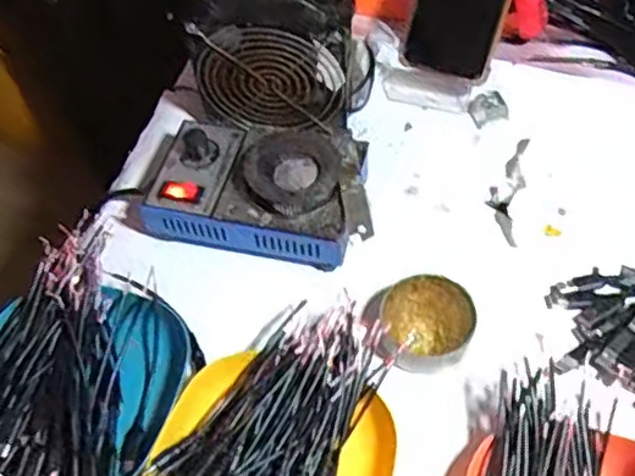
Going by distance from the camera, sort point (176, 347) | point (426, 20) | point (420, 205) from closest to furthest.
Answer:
point (176, 347), point (420, 205), point (426, 20)

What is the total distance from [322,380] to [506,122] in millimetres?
286

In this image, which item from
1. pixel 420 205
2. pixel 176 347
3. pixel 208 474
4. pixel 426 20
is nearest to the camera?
pixel 208 474

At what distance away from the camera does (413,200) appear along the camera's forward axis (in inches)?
22.43

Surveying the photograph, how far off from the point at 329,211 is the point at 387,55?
183 millimetres

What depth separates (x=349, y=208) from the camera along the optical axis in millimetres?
512

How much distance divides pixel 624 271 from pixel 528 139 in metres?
0.135

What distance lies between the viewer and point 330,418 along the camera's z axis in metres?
0.435

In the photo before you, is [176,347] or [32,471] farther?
[176,347]

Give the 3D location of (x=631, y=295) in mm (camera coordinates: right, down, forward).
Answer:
(217, 40, 496)

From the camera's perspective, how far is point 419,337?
49.9 centimetres

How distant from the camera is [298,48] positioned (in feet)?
1.785

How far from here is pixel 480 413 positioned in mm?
471

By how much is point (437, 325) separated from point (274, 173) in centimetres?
15.6

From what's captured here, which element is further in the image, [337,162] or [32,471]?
[337,162]

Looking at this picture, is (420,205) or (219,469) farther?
(420,205)

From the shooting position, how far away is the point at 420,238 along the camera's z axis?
54.7 centimetres

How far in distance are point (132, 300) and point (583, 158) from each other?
14.35 inches

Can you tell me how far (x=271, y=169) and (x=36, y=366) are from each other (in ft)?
0.665

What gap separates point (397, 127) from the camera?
0.620m

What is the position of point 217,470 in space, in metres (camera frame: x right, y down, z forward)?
(-0.057, 0.133, 0.420)

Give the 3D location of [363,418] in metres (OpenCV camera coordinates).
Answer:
(0.028, 0.110, 0.444)

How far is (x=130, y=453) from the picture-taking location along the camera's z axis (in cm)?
46.0
